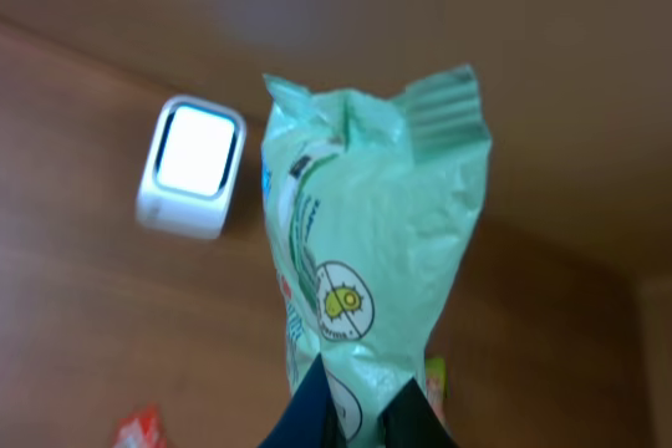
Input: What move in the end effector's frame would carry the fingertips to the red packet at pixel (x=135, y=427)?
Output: left by 22.0 cm; down by 26.7 cm; forward by 19.5 cm
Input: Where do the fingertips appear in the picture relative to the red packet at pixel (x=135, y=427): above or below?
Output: above
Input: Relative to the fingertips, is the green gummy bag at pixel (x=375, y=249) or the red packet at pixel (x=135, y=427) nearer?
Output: green gummy bag
